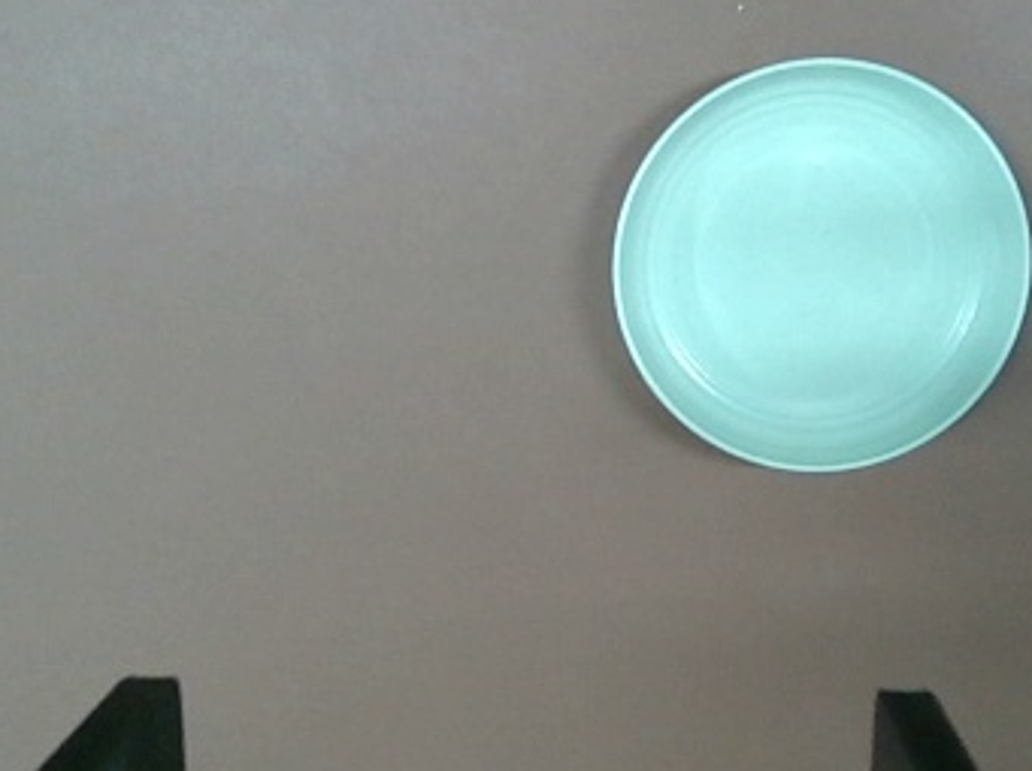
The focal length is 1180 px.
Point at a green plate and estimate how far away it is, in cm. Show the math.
Location: (824, 231)
Edges: (615, 264), (1030, 264)
Apparent size = 1030 - 615 = 415 px
Physical size ~ 18.4 cm
Distance = focal length * physical size / apparent size = 1180 * 18.4 / 415 = 52.3 cm
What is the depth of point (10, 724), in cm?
59.5
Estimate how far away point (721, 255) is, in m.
0.54
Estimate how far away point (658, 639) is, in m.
0.57
